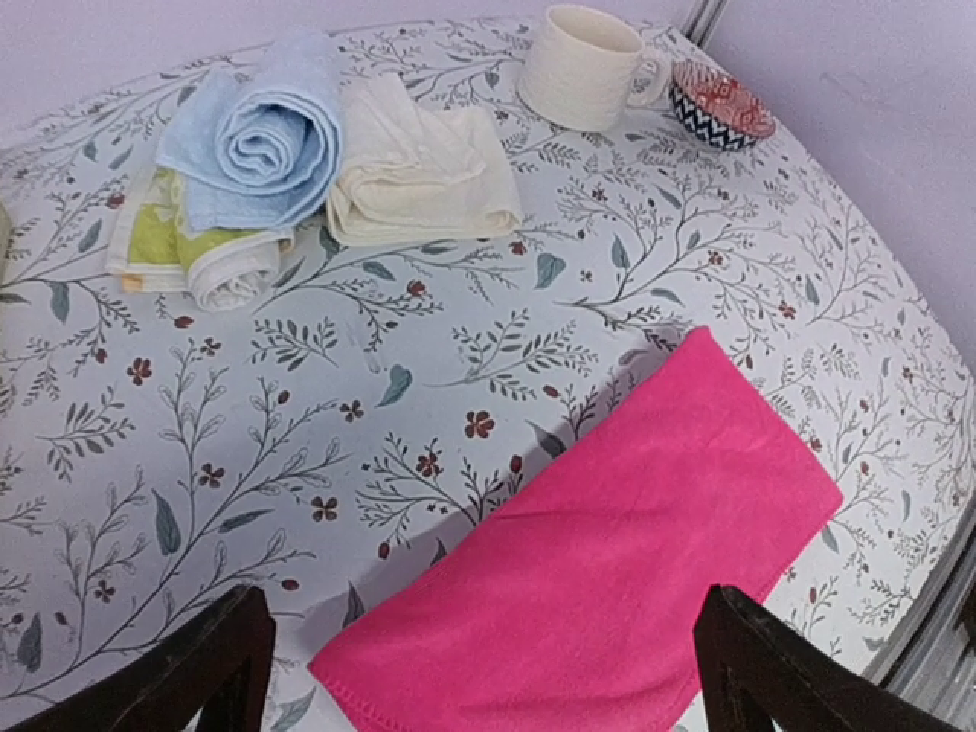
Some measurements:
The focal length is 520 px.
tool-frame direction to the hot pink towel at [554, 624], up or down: down
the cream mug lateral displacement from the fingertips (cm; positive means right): 7.9
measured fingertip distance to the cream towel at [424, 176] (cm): 30.2
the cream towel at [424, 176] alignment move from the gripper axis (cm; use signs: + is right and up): -4.1, 5.4
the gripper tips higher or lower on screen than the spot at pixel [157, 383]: lower
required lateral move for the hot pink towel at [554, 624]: right
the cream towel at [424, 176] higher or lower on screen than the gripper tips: higher
